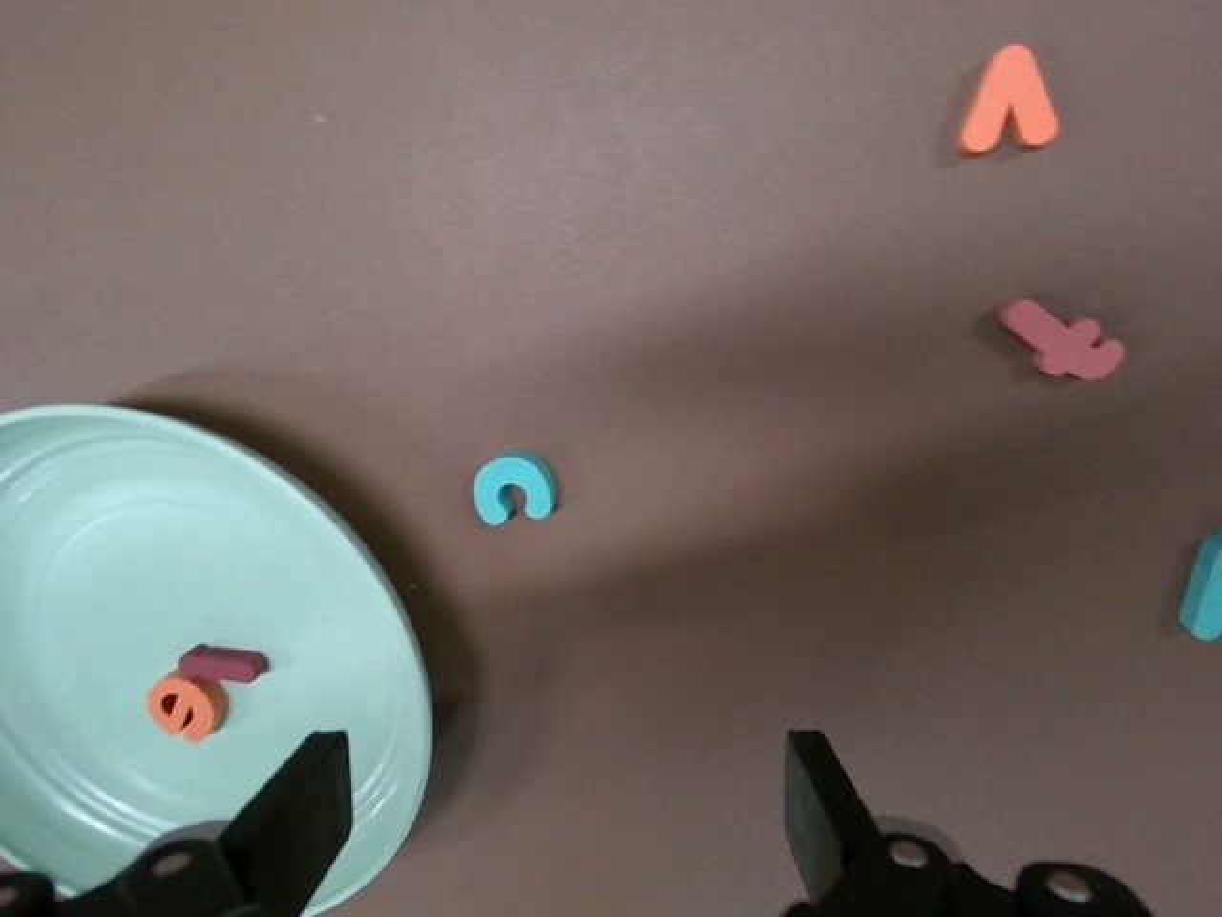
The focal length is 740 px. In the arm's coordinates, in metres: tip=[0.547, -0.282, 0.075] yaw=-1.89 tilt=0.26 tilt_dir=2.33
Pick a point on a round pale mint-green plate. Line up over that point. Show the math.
Round pale mint-green plate: pixel (155, 539)
Going straight down, the gripper lands at: (615, 581)
Offset right in the image ≈ -0.158 m
Offset up in the image ≈ 0.012 m
Image right, in the arm's axes = (cos(yaw), sin(yaw)) = (cos(-1.89), sin(-1.89)) = (-0.314, -0.949)
Image up, in the arm's axes = (-sin(yaw), cos(yaw)) = (0.949, -0.314)
Move = offset right × image right + offset up × image up = -0.158 × (-0.314, -0.949) + 0.012 × (0.949, -0.314) = (0.061, 0.146) m
New position = tip + move = (0.547, -0.282) + (0.061, 0.146) = (0.608, -0.136) m
Distance to move = √(0.061² + 0.146²) = 0.158 m
Already lined up (within 0.02 m)? 0.158 ≥ 0.02, so no
